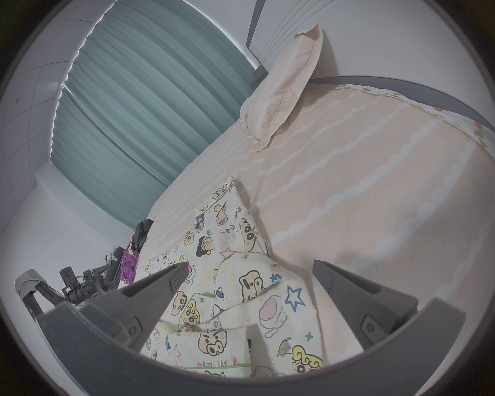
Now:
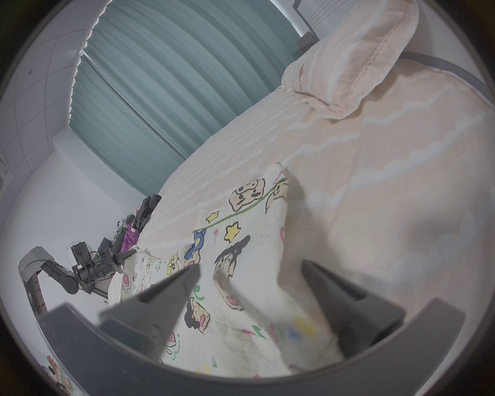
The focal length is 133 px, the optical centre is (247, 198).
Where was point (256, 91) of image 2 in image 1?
[223, 121]
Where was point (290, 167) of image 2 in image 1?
[237, 177]
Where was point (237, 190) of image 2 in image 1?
[215, 192]
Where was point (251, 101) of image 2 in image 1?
[220, 130]
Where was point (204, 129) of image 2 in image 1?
[182, 157]
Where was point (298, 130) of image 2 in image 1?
[242, 159]
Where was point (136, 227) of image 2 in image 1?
[134, 249]
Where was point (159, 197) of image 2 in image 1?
[151, 221]
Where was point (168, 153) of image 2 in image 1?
[150, 182]
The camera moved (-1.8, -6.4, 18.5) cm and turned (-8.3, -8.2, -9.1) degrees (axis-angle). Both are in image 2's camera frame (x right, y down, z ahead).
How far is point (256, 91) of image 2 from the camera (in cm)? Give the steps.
Same point in image 1: (223, 121)
Lens distortion: too large to triangulate
Estimated depth ≈ 102.8 cm
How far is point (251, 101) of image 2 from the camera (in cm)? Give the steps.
Same point in image 1: (220, 130)
Lens distortion: too large to triangulate
Estimated depth ≈ 109.7 cm
